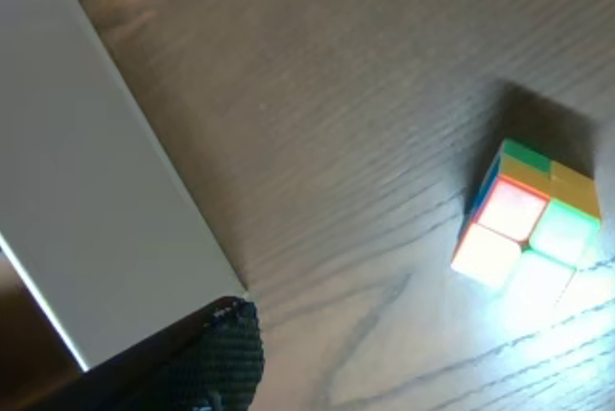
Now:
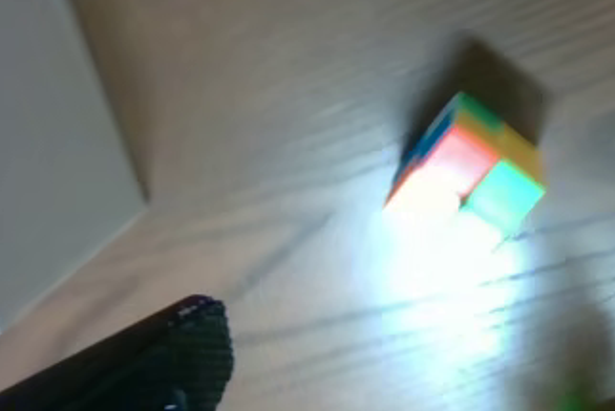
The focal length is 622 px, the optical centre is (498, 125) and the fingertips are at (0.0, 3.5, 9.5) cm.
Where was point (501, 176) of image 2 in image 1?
[556, 216]
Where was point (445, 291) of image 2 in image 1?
[533, 332]
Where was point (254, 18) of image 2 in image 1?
[307, 105]
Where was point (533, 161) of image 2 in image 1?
[590, 193]
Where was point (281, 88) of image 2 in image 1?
[343, 164]
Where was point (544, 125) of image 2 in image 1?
[595, 154]
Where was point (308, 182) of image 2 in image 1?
[383, 247]
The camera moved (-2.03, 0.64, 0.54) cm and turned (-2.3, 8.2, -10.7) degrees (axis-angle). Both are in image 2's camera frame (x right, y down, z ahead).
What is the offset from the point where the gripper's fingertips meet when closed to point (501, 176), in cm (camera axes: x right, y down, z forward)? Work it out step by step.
In image 1: (556, 216)
Lens distortion: small
Corrected for the turn = (556, 216) rotated by (2.3, -8.2, 10.7) degrees = (452, 191)
Disparity in x = 452 - 501 = -49 px
Pixels from centre = 452 - 498 = -46 px
Depth = (focal length * move right - pixels from centre * move ahead) / disparity = (622 * (-2.03) - (-46) * 0.54) / (-49) = (-1262.66 - (-24.84)) / (-49) = -1237.82 / (-49) = 25.3 cm
Right of the camera = (x - centre x) * depth / focal length = (501 - 498) * 25.3 / 622 = 0.1 cm
Down from the camera = (y - centre y) * depth / focal length = (176 - 125) * 25.3 / 622 = 2.1 cm
Offset = (right, down, depth) - fingertips = (0.1, 2.1, 25.3) - (0.0, 3.5, 9.5) = (0.1, -1.4, 15.8) cm
Is that point where the fingertips would close? no
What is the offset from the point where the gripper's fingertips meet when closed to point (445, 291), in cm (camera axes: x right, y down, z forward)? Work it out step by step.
In image 1: (533, 332)
Lens distortion: small
Corrected for the turn = (533, 332) rotated by (2.3, -8.2, 10.7) degrees = (408, 301)
Disparity in x = 408 - 445 = -37 px
Pixels from centre = 408 - 498 = -90 px
Depth = (focal length * move right - pixels from centre * move ahead) / disparity = (622 * (-2.03) - (-90) * 0.54) / (-37) = (-1262.66 - (-48.6)) / (-37) = -1214.06 / (-37) = 32.8 cm
Right of the camera = (x - centre x) * depth / focal length = (445 - 498) * 32.8 / 622 = -2.8 cm
Down from the camera = (y - centre y) * depth / focal length = (291 - 125) * 32.8 / 622 = 8.8 cm
Offset = (right, down, depth) - fingertips = (-2.8, 8.8, 32.8) - (0.0, 3.5, 9.5) = (-2.8, 5.3, 23.3) cm
Is that point where the fingertips would close? no
